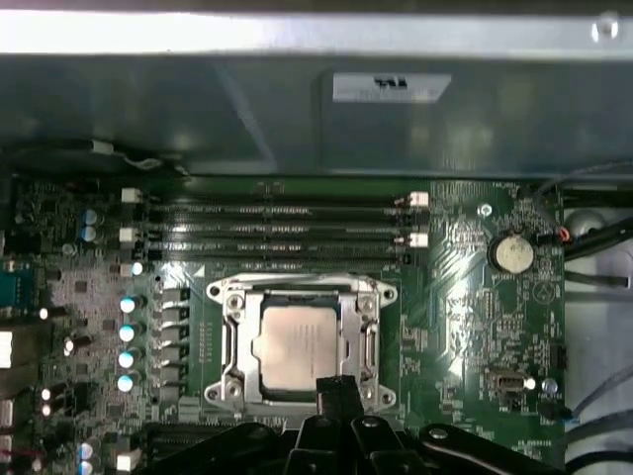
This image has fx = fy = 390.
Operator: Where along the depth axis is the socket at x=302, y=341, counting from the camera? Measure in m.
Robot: Roughly 0.204 metres
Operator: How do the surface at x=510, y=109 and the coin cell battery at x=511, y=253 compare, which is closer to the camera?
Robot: The surface at x=510, y=109
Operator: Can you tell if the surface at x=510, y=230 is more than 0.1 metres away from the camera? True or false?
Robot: True
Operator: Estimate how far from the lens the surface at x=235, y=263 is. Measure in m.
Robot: Roughly 0.214 metres
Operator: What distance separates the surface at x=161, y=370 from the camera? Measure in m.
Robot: Roughly 0.206 metres
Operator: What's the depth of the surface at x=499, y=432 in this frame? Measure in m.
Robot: Roughly 0.210 metres
